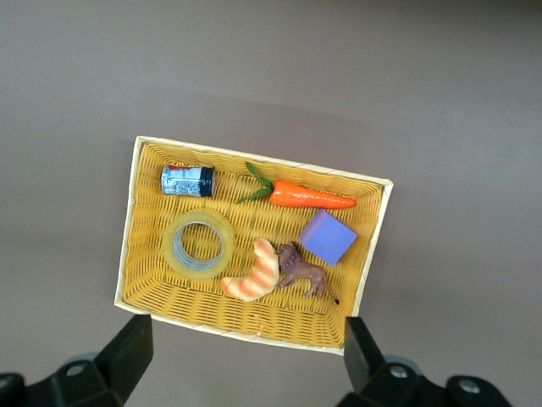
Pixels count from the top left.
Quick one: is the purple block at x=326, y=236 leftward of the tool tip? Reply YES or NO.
NO
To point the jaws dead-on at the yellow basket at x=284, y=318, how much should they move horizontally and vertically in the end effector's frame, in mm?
34 millimeters right / 177 millimeters down
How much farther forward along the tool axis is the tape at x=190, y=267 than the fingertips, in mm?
approximately 358 millimeters
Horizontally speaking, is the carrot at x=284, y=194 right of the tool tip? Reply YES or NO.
YES
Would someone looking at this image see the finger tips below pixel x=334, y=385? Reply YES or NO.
NO
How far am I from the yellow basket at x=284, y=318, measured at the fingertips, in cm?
approximately 41 centimeters
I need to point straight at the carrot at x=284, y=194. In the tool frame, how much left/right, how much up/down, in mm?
33 millimeters right / 35 millimeters up
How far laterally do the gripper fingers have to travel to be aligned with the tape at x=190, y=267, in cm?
12 centimeters left
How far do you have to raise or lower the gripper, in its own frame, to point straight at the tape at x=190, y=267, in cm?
8 centimeters down
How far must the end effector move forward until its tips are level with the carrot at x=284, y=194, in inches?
approximately 14 inches
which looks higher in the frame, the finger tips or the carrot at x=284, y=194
the carrot at x=284, y=194
